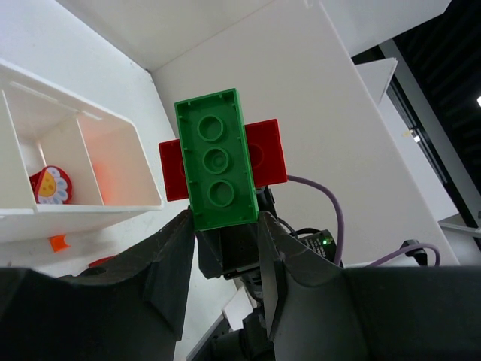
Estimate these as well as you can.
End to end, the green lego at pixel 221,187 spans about 6 cm.
